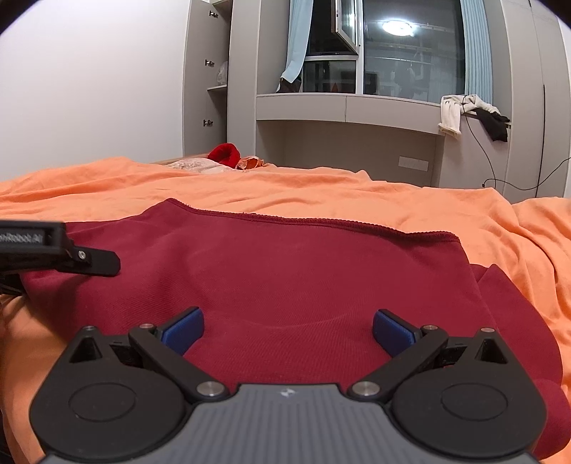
Q1. Would you say the surface at <395, 285> lies more than 400 mm from where the camera is? Yes or no?
A1. no

Q2. Is the surface at <334, 178> less than 1200 mm from the camera? Yes or no?
A2. yes

Q3. Say whether the orange bedspread at <321, 186> is located less than 300 mm from the camera that shot this. Yes or no?
A3. no

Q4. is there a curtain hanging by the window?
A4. yes, light blue ones

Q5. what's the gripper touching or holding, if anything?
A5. looks like it's resting against dark red fabric, not clearly gripping it

Q6. Depth-wise, the surface at <223, 135> or the surface at <291, 187>: which comes first?
A6. I'd say the surface at <291, 187>.

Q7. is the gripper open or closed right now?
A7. it's open

